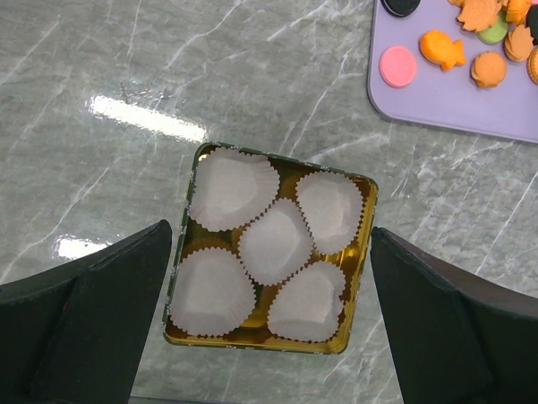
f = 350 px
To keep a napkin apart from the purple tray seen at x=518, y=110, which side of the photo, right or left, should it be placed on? Left
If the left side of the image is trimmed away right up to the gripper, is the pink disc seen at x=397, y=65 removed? No
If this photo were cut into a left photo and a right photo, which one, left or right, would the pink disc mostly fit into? Right
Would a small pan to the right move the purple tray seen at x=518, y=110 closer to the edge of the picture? No
